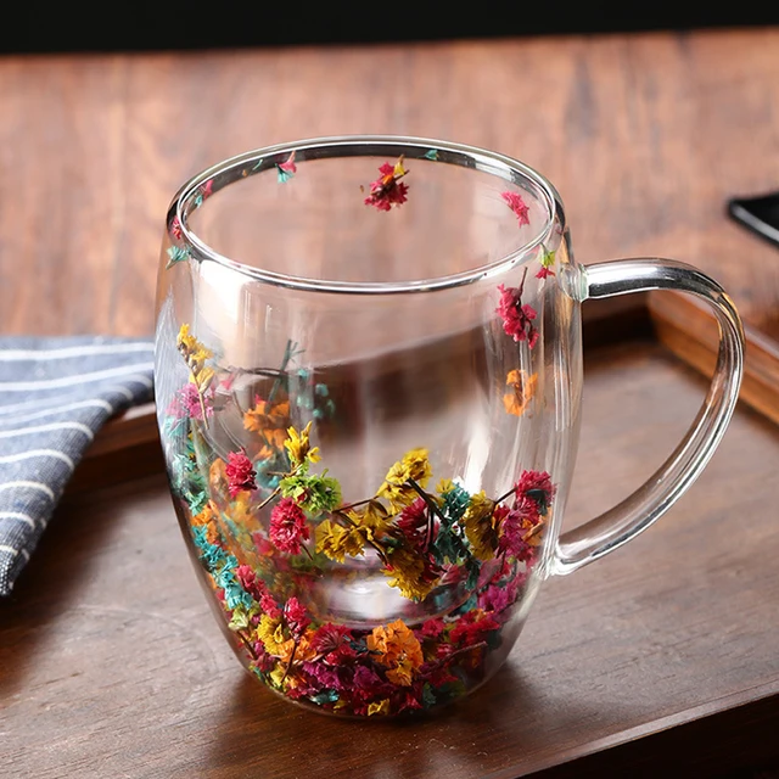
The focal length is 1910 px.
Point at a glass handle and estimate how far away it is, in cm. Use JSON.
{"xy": [700, 430], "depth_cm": 42.0}
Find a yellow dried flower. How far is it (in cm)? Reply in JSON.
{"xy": [195, 359], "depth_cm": 39.6}
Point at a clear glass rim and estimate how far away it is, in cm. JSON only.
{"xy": [365, 150], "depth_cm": 43.8}
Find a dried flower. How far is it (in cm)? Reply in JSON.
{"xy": [517, 314], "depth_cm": 38.6}
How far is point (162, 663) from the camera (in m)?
0.435
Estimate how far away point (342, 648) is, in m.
0.404
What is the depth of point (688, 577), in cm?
46.0
